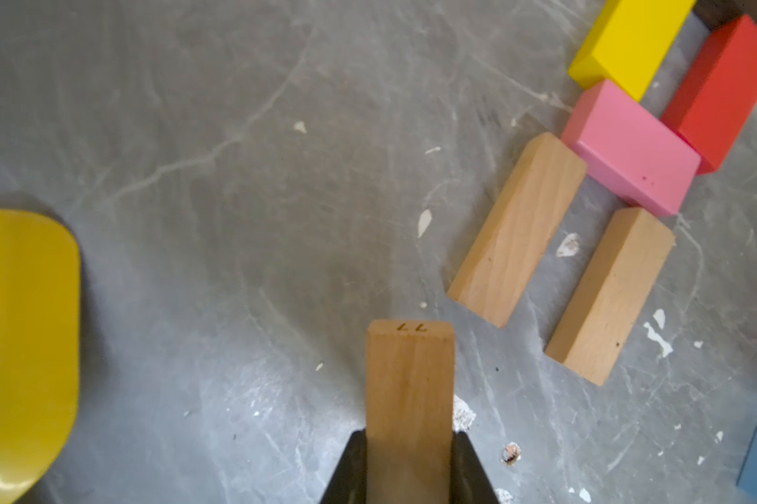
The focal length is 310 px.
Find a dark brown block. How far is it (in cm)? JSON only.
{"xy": [713, 18], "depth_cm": 15.0}
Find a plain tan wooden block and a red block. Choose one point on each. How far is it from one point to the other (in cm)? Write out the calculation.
Plain tan wooden block: at (529, 209), depth ≈ 12.8 cm
Red block: at (732, 71), depth ≈ 14.3 cm
Difference across the image ≈ 11.7 cm
Depth difference = 14.3 - 12.8 = 1.5 cm
Straight-line distance = sqrt(difference across the image^2 + depth difference^2) = sqrt(11.7^2 + 1.5^2) = 11.8 cm
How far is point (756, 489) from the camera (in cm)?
17.6
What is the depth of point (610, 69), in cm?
13.0
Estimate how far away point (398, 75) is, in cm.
12.7
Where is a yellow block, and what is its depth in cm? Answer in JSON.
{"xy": [635, 30], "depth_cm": 13.1}
